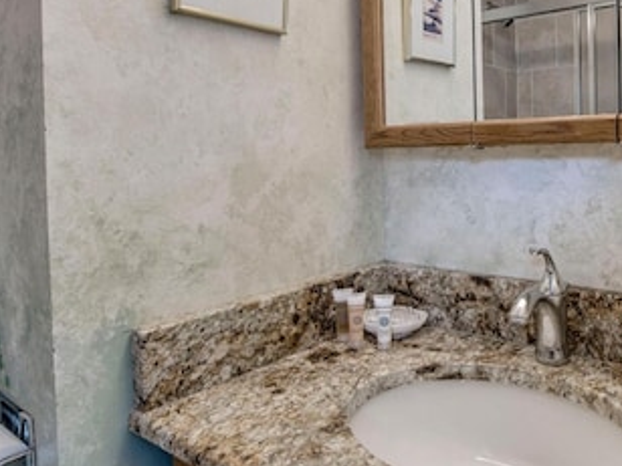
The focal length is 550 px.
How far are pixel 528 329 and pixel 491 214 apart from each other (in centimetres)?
23

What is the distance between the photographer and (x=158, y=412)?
35.9 inches

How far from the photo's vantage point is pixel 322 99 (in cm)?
111

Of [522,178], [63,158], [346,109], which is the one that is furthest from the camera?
[346,109]

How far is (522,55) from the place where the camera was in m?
0.94

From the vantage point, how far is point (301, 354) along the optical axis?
3.51 ft

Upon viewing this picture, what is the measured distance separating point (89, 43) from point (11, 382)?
0.56 m

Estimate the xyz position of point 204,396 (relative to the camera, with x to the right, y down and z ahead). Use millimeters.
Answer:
(-152, 247, 947)

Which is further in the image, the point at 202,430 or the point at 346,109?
the point at 346,109

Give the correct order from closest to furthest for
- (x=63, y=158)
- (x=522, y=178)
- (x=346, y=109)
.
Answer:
(x=63, y=158) → (x=522, y=178) → (x=346, y=109)

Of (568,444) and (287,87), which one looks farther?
(287,87)

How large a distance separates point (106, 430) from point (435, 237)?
66 cm

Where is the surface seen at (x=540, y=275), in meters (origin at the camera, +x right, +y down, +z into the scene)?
(0.43, 0.08, 0.98)

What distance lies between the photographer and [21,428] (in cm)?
99

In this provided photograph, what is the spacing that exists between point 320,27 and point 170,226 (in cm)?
49

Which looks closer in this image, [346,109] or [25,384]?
[25,384]

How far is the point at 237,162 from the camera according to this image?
3.28 feet

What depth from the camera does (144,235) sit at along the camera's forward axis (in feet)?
3.00

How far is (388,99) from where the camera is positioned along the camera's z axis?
114 centimetres

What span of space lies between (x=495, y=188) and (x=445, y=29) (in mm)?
353

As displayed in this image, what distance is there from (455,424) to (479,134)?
1.72 feet

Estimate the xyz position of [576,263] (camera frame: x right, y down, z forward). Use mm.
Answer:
(477, 56, 922)

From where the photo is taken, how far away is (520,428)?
91cm
